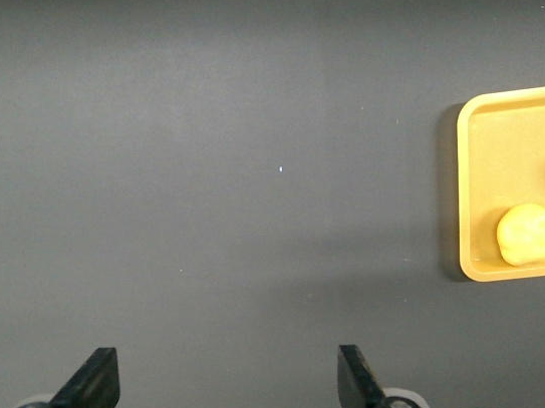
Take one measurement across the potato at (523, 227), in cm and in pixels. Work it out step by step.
Real size ≈ 8.1 cm
Edges: (520, 205), (530, 262)
Size in the image = √((530 − 520)² + (262 − 205)²) = 58 px
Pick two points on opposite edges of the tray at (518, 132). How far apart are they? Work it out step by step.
Real size ≈ 26.1 cm
Edges: (514, 91), (514, 278)
Size in the image = 278 − 91 = 187 px
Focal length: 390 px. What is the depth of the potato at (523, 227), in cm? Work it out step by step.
Depth = focal length × real size ÷ size in the image = 390 × 8.1 ÷ 58 = 54.5 cm
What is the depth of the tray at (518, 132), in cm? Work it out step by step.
Depth = focal length × real size ÷ size in the image = 390 × 26.1 ÷ 187 = 54.4 cm
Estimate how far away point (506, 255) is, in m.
0.546
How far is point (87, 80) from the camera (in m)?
0.554
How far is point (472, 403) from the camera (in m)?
0.629
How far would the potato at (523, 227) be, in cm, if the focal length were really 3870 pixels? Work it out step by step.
Depth = focal length × real size ÷ size in the image = 3870 × 8.1 ÷ 58 = 540.5 cm
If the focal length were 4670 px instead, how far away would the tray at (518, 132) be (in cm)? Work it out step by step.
Depth = focal length × real size ÷ size in the image = 4670 × 26.1 ÷ 187 = 651.8 cm
